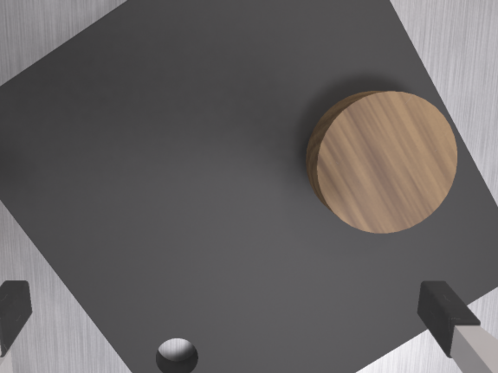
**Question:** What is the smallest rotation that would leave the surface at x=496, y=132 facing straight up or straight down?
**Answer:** Roughly 0°.

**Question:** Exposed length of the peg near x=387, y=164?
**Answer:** Roughly 17mm.

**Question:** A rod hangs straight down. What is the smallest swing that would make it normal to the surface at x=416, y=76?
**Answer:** Roughly 0°.

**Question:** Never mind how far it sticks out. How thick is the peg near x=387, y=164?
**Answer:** Roughly 50mm.

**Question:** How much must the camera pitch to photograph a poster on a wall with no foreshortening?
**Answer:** Roughly 78°.

